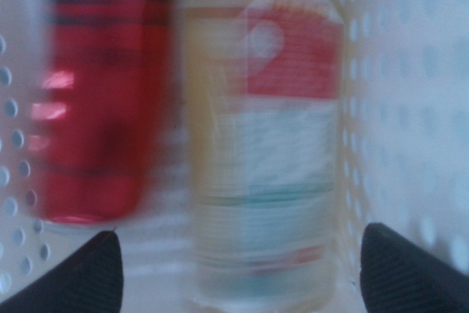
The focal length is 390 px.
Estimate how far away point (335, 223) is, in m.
0.224
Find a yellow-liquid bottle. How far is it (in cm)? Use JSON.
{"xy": [267, 149], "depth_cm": 18.9}
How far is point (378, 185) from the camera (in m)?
0.173
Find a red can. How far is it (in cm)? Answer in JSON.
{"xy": [92, 113], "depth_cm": 18.4}
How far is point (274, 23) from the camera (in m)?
0.180
